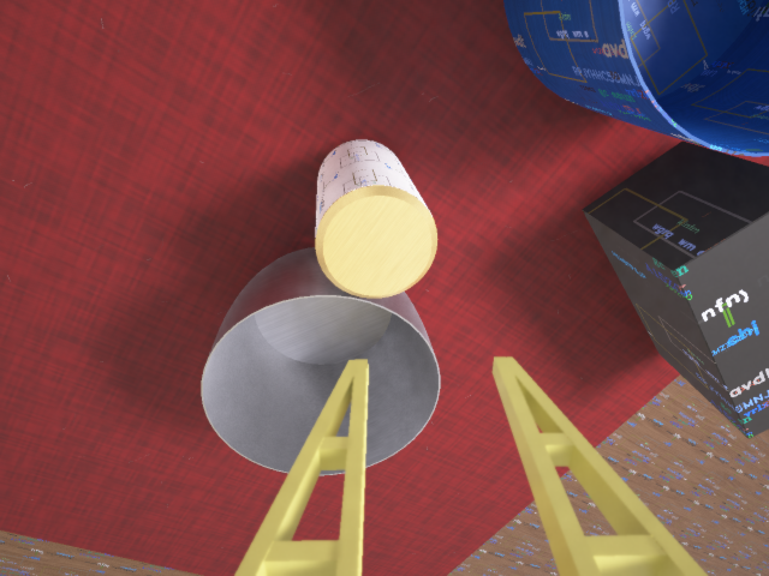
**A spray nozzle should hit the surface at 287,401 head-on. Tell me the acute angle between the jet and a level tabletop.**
11 degrees.

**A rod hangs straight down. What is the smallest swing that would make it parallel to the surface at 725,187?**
0 degrees.

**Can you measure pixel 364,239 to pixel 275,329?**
190 millimeters.

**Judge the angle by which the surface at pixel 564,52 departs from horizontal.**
89 degrees.

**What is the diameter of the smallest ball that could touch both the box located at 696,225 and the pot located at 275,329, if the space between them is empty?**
156 millimeters.

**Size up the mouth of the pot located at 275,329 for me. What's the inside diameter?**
153 millimeters.

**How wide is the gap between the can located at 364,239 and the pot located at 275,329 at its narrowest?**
4 millimeters.

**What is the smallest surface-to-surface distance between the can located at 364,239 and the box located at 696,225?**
153 millimeters.

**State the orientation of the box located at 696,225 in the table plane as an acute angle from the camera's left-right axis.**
53 degrees.

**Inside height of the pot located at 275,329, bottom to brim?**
107 millimeters.

